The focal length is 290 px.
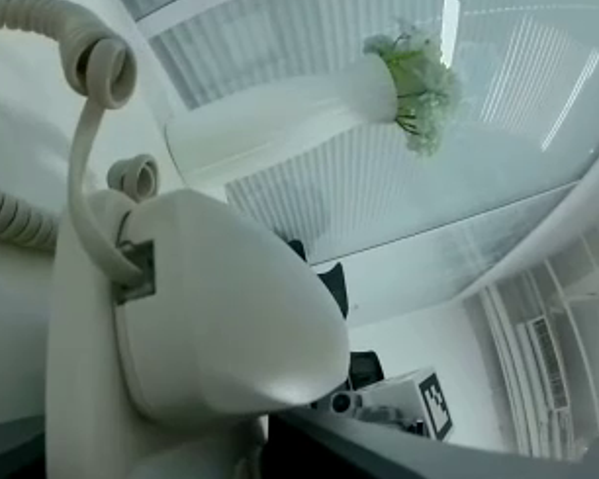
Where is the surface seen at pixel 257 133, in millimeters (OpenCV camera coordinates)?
(-36, -101, 276)

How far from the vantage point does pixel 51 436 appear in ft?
0.123

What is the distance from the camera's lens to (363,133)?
2.244 feet

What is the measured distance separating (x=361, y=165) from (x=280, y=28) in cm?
42.0

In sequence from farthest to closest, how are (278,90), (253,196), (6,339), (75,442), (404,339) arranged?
(404,339) > (253,196) > (278,90) > (6,339) > (75,442)

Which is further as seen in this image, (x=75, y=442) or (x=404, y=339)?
(x=404, y=339)

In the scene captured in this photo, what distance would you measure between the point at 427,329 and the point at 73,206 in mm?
3366

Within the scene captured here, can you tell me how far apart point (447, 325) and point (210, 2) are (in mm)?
3389

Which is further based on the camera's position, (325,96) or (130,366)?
(325,96)

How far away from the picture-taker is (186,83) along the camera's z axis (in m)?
0.432

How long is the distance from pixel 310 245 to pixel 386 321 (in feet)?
7.126

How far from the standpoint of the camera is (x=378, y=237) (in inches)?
46.98

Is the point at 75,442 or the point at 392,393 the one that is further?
the point at 392,393

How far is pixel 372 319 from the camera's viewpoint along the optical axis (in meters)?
2.762

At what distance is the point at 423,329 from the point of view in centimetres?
298.6

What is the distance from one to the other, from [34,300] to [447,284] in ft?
8.540

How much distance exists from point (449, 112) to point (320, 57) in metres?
0.295

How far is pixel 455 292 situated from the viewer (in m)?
2.812

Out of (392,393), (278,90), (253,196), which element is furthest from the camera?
(253,196)

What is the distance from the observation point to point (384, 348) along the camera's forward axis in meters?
2.842

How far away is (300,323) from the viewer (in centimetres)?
6.4

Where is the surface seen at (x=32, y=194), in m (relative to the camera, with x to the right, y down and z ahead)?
(-0.100, -0.021, 0.083)

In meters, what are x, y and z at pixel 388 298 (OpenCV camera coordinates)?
(0.633, 0.398, 2.130)
